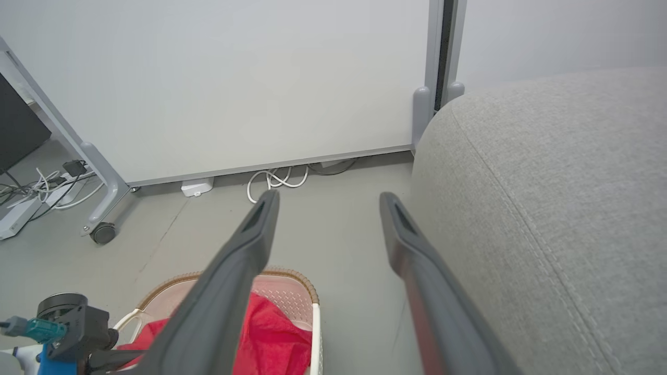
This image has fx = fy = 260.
Compute the depth of the point at [431, 111] in camera coordinates. I need it in centimeters. 65.1
Check if the point at [495, 210] is closer to camera than the point at [431, 279]. No.
Compute the depth of the point at [160, 232] in camera coordinates. I need it in centimeters. 72.2
Can you tell how much farther the camera is from the point at [442, 62] than from the point at [558, 238] (centimeters)? 41.4
The point at [536, 129] is less than 10 cm from camera, true? No.
Measure the straight-line distance from the point at [431, 111] to the point at [558, 238]. I need it in centimeters. 55.1
